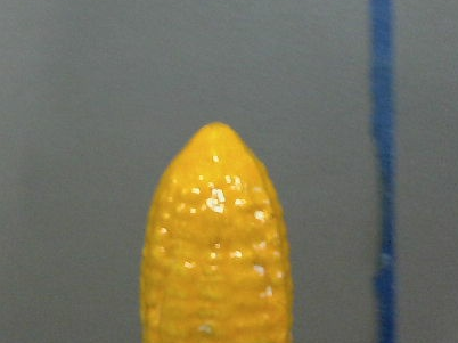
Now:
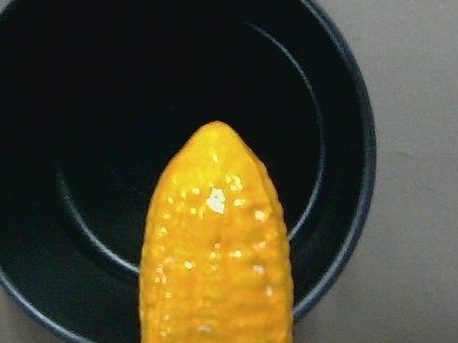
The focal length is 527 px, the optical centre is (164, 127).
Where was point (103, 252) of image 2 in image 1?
out of view
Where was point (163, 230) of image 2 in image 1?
moved
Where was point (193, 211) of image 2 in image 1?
moved
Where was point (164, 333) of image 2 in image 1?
moved
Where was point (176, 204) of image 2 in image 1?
moved
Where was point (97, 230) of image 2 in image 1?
out of view
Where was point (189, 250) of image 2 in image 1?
moved
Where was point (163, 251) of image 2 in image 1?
moved
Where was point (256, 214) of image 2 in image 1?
moved
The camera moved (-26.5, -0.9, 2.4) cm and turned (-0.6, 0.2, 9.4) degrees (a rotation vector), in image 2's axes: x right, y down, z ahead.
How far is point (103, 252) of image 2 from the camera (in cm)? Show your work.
Same point in image 1: out of view, so can't triangulate
Estimated depth ≈ 28.9 cm
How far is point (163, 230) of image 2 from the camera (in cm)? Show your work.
Same point in image 1: it moved, so can't triangulate
Estimated depth ≈ 13.9 cm
